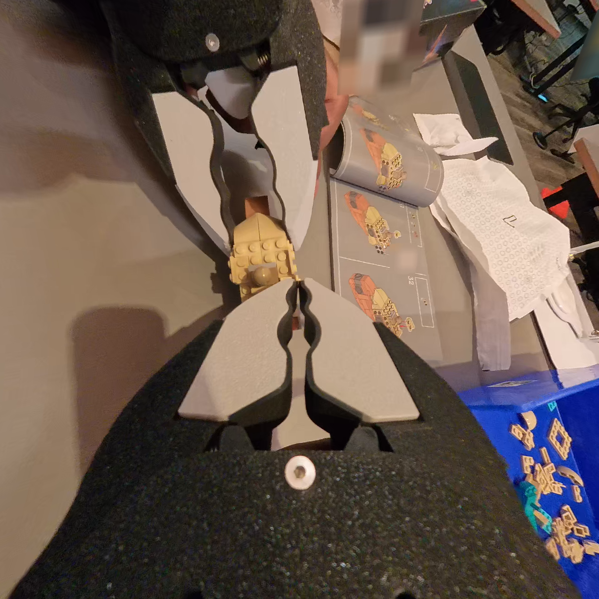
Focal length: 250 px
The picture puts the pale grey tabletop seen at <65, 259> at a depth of 15.5 centimeters.
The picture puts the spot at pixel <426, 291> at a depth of 27.7 centimeters.
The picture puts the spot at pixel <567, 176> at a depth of 307.3 centimeters.
